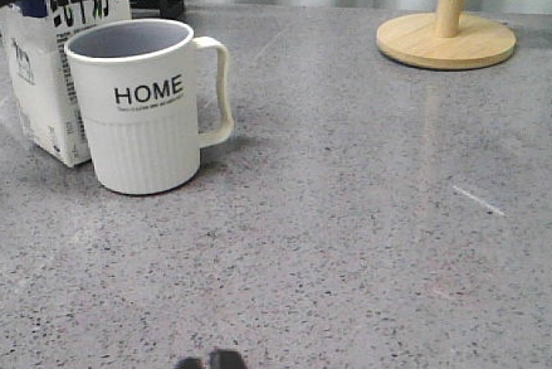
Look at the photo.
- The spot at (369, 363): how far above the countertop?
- about 0.0 centimeters
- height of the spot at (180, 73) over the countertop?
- about 8.2 centimeters
